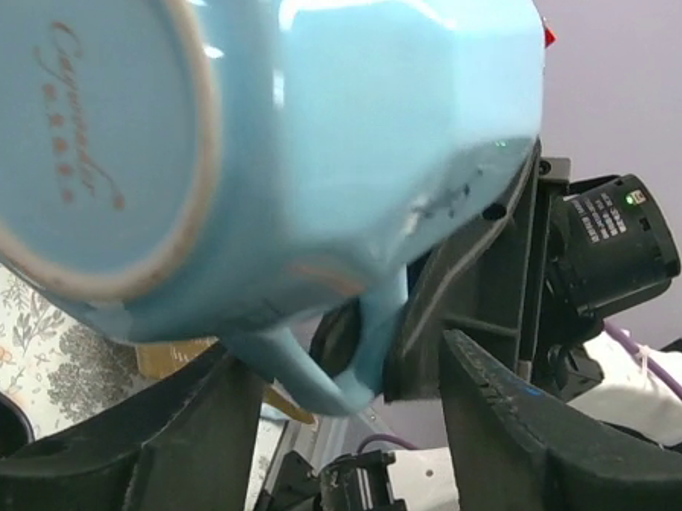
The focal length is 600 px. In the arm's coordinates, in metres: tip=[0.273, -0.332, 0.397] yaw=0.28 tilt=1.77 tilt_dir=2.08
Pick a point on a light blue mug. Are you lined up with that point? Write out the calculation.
Light blue mug: pixel (210, 110)
Going straight down, the gripper lands at: (328, 354)
Error right in the image ≈ -0.066 m
Error up in the image ≈ -0.050 m (measured in the arm's xy plane; from this camera angle, the point appears above the landing spot)
Image right, in the arm's axes = (cos(yaw), sin(yaw)) = (cos(0.28), sin(0.28)) = (0.961, 0.276)
Image up, in the arm's axes = (-sin(yaw), cos(yaw)) = (-0.276, 0.961)
Move = error right × image right + error up × image up = -0.066 × (0.961, 0.276) + (-0.050) × (-0.276, 0.961) = (-0.050, -0.066) m
New position = tip + move = (0.273, -0.332) + (-0.050, -0.066) = (0.223, -0.398) m
Length of the move = √((-0.050)² + (-0.066)²) = 0.083 m
Lined up (within 0.02 m)? 0.083 ≥ 0.02, so no
